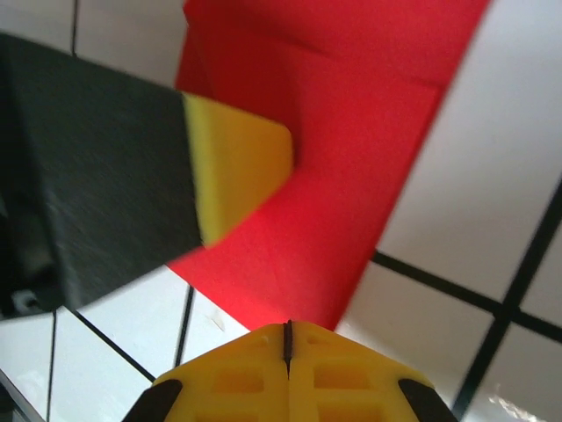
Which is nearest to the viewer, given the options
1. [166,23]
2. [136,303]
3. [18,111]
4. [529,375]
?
[18,111]

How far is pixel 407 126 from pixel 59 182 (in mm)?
84

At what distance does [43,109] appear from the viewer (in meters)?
0.065

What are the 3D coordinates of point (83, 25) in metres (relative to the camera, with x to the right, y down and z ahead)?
(-0.091, -0.087, 0.159)

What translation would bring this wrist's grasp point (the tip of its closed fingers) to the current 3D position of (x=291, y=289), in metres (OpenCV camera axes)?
(0.001, -0.009, 0.024)

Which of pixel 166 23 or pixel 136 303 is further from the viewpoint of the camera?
pixel 136 303

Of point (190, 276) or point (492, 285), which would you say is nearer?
point (492, 285)

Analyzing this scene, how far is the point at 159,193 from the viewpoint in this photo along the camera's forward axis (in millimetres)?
77

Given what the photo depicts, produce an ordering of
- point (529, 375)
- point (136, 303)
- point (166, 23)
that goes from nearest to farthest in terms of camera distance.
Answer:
1. point (529, 375)
2. point (166, 23)
3. point (136, 303)

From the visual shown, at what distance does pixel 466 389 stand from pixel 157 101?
10.6 centimetres

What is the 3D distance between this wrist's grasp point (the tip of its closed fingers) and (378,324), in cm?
3.0

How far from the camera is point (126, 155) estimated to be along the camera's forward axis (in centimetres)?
7.2

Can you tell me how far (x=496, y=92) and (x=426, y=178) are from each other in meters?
0.025

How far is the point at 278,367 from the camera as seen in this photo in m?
0.068

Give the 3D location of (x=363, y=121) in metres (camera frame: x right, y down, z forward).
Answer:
(0.024, -0.026, 0.098)

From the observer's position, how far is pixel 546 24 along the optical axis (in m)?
0.076

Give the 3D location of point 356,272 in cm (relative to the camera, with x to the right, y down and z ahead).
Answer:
(2.3, 1.7, 10.5)

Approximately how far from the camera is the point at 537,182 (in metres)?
0.080

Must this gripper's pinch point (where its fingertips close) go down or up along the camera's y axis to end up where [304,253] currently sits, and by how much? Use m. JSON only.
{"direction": "up", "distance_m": 0.022}

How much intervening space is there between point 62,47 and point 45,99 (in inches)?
5.34

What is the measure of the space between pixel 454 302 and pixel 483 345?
1.3 cm

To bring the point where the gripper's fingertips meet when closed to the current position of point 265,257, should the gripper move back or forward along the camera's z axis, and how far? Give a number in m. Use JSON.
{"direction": "forward", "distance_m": 0.028}

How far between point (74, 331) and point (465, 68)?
224 millimetres

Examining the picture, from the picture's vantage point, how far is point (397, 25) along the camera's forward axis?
0.297 ft

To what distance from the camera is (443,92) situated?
87 mm

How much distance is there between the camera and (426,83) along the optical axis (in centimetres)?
8.9
